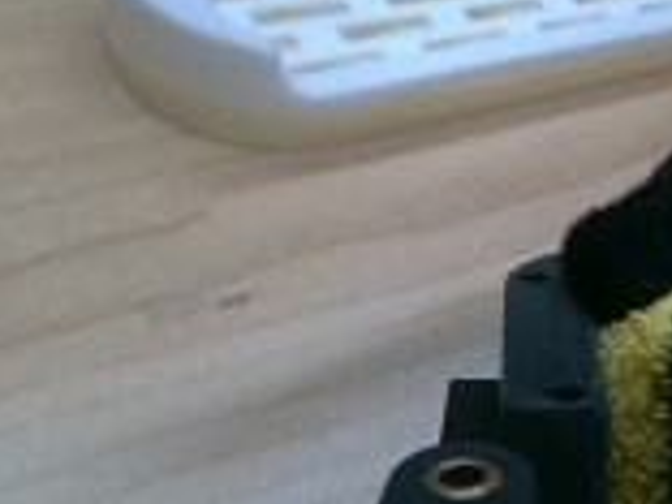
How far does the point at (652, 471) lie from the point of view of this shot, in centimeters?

It's about 8.5cm away.

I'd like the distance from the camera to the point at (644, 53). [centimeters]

Approximately 22.2cm.

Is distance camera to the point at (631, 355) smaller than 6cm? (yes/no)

no

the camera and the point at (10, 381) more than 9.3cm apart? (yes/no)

yes

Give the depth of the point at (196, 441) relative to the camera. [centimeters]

Its depth is about 15.2cm.

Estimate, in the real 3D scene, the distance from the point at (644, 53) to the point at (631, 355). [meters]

It comes to 0.154m.

